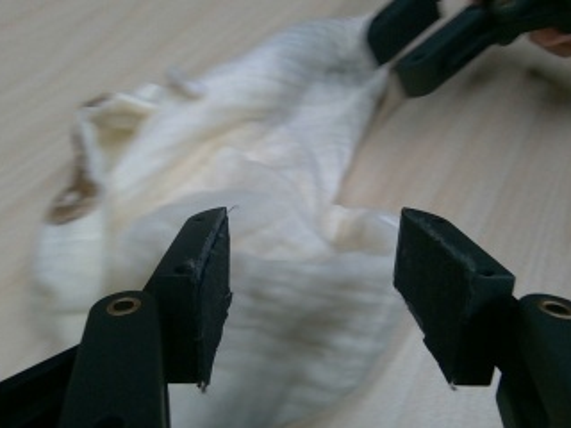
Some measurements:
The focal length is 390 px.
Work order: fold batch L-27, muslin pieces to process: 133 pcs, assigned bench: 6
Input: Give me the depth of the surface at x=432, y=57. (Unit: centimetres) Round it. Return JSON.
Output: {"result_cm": 17}
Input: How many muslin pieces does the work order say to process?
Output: 133 pcs
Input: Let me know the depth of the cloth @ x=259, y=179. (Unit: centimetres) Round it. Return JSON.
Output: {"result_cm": 18}
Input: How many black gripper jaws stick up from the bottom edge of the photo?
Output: There are two black jaws at the bottom.
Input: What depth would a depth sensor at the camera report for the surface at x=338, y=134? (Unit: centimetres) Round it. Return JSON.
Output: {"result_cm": 22}
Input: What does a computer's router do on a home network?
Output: It passes data between the devices on the home network and the internet.
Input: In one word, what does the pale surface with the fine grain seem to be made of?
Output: Wood
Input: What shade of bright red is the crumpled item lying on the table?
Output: It isn't red; it's off-white.
